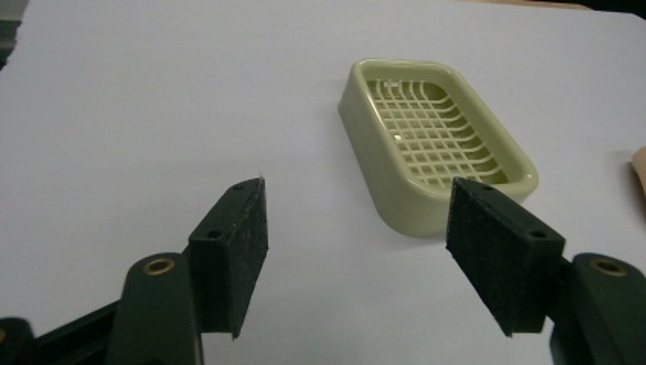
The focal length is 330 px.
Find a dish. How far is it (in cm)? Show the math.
Location: (438, 143)
Edge pixels: (360, 166), (490, 109)
Apparent size = sqrt((490 - 360)^2 + (166 - 109)^2) = 142 px
Real size: about 9.1 cm
Depth = focal length * real size / apparent size = 330 * 9.1 / 142 = 21.1 cm
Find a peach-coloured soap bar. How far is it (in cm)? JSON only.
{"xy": [639, 172], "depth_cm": 22.8}
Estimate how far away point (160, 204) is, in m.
0.165
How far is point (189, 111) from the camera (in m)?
0.211
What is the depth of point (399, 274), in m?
0.162
